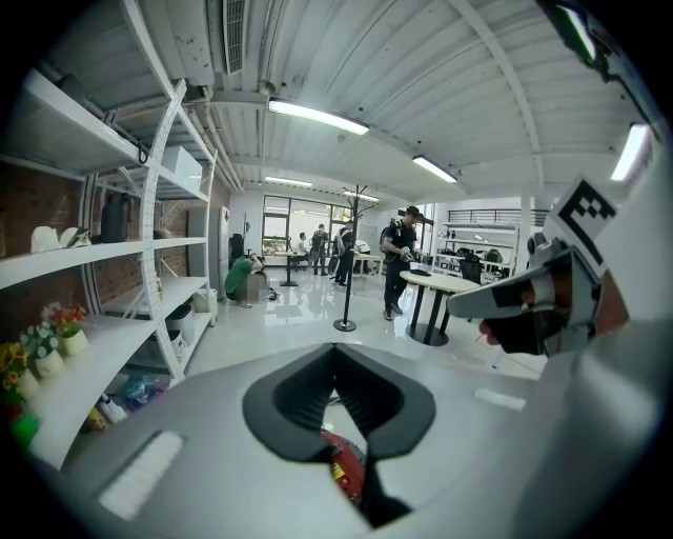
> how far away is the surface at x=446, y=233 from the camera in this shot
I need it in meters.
3.584 meters
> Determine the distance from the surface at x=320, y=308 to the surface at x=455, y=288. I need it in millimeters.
1800 millimeters
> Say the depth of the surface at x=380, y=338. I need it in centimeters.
170.7 centimeters
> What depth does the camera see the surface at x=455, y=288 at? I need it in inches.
49.0 inches
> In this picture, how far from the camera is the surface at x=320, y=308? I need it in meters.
2.384 meters
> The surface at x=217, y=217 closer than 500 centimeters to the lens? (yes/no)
yes
